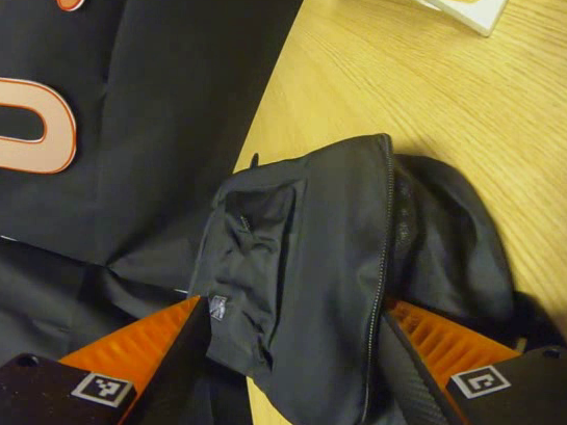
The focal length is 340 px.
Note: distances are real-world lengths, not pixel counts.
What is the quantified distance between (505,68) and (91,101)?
2.290 ft

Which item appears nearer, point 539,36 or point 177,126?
point 539,36

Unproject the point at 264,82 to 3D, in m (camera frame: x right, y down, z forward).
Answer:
(-0.039, -0.310, 0.652)

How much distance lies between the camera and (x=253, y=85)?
651 mm

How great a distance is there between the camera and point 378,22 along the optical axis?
287 mm

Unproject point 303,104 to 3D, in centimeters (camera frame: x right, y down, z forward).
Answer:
(2.9, -17.5, 45.3)

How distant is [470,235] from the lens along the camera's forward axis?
154 mm

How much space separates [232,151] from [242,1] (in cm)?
40.0

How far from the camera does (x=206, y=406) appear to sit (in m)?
0.733

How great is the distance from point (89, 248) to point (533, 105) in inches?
45.09

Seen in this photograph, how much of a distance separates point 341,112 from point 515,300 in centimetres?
28.2

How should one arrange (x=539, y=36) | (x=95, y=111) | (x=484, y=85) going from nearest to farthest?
(x=539, y=36) → (x=484, y=85) → (x=95, y=111)

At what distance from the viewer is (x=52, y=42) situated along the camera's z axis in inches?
17.04

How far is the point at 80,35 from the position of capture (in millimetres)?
444

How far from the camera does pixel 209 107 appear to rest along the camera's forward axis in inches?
26.26

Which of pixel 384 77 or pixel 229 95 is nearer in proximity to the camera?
pixel 384 77

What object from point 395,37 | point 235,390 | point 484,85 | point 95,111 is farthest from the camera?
point 235,390

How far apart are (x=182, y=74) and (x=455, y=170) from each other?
57.8 centimetres

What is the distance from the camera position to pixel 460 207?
164mm

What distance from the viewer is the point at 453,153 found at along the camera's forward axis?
197 millimetres

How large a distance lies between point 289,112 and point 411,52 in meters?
0.283

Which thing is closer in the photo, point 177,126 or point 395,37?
point 395,37

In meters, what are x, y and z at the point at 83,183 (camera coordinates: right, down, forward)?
(-0.513, -0.068, 0.744)
